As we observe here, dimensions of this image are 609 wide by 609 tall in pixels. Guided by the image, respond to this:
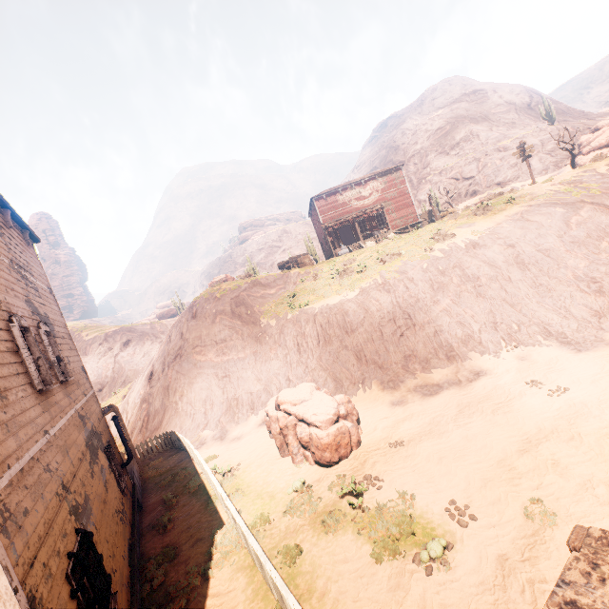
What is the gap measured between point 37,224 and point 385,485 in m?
92.1

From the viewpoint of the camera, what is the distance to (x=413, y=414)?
11.5 metres

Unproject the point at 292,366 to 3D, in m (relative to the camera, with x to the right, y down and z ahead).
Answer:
(-0.67, 3.53, 17.25)

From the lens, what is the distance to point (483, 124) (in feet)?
171

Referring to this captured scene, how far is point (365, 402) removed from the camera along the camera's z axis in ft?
45.4

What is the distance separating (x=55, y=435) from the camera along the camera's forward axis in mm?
6000

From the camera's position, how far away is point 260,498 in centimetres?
984

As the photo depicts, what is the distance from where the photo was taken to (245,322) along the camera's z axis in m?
20.9

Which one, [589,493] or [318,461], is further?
[318,461]

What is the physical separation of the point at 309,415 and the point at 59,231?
87.8 metres

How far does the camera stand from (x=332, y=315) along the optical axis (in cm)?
1706

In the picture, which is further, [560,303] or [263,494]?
[560,303]

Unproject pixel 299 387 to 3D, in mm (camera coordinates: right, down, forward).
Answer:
(-225, 3574, 13070)

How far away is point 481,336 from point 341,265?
474 inches

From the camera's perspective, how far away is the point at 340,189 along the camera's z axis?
106 feet

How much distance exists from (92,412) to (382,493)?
370 inches

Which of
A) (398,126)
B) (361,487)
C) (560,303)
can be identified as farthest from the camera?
(398,126)

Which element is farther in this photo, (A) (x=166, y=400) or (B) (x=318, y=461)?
(A) (x=166, y=400)

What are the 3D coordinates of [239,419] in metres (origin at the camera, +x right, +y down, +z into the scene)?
(-3.60, 6.34, 16.83)

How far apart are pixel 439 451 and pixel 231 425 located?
37.0 feet

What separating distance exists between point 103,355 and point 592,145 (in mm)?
60946

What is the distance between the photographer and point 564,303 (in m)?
13.6

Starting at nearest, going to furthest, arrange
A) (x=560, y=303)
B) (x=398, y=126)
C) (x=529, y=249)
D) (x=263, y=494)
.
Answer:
(x=263, y=494) < (x=560, y=303) < (x=529, y=249) < (x=398, y=126)
